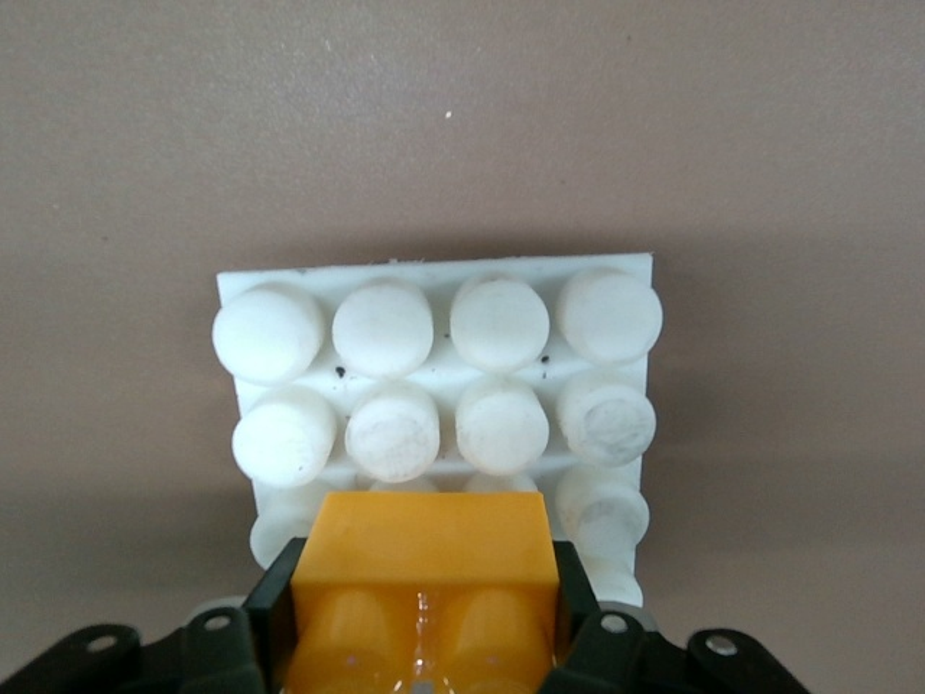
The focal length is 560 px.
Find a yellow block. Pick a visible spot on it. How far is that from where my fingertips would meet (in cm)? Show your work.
Where the fingertips would meet: pixel (431, 565), depth ≈ 16.4 cm
Yellow block: pixel (431, 589), depth ≈ 12.2 cm
Ahead = object depth - fingertip depth = 12.2 - 16.4 = -4.2 cm
Right of the fingertips ≈ 0.3 cm
Down from the fingertips ≈ -1.1 cm
Straight-line distance = √(ahead² + right² + down²) = √((-4.2)² + 0.3² + (-1.1)²) = 4.4 cm
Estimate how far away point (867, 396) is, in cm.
18.9
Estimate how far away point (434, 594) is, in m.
0.122
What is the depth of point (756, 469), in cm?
19.4
